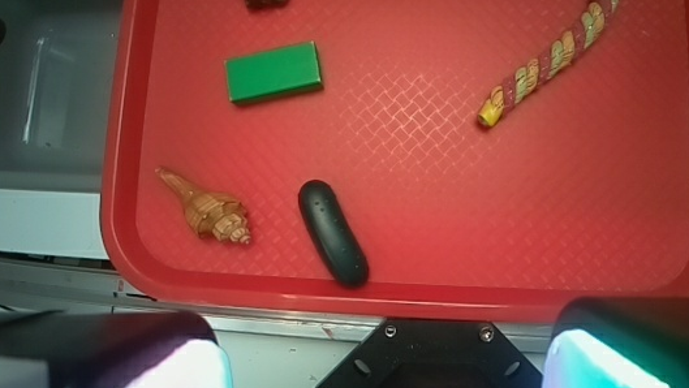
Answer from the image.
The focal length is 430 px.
Question: If y coordinates were measured upward from the bottom edge of the photo, which of the dark blue capsule @ 331,232 or the flat green block @ 275,73 would have the larger y?
Answer: The flat green block.

Question: With x increasing to the right across the image, is the x-coordinate of the shell greater than that of the dark blue capsule @ 331,232?
Answer: No.

Question: If the image is revealed gradually from the bottom up, which of the flat green block @ 275,73 or the dark blue capsule @ 331,232 appears first?
Answer: The dark blue capsule.

Question: From the camera's viewpoint, should the dark blue capsule @ 331,232 be moved left or right to close the sideways gap to the shell?
Answer: Left.

